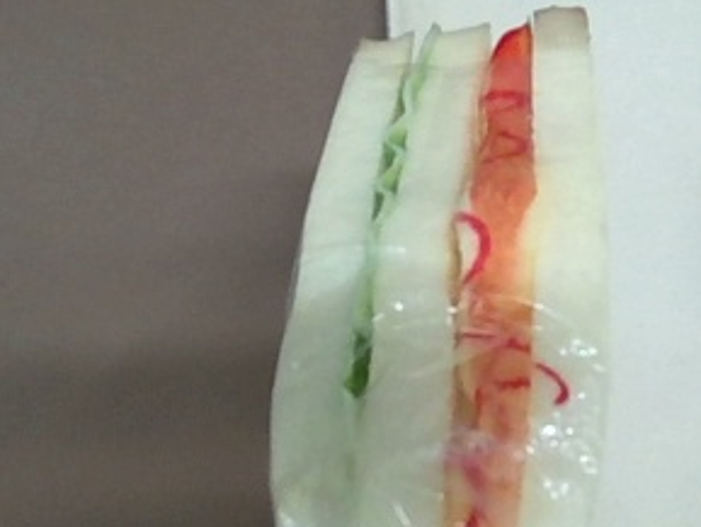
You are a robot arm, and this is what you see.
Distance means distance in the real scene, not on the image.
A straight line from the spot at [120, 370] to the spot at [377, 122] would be twenty-two centimetres long.
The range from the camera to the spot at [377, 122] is sixteen centimetres.
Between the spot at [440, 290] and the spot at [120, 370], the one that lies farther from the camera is the spot at [120, 370].
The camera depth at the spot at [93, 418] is thirty-six centimetres.
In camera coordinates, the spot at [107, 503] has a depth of thirty-six centimetres.
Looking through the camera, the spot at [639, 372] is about thirty-two centimetres away.
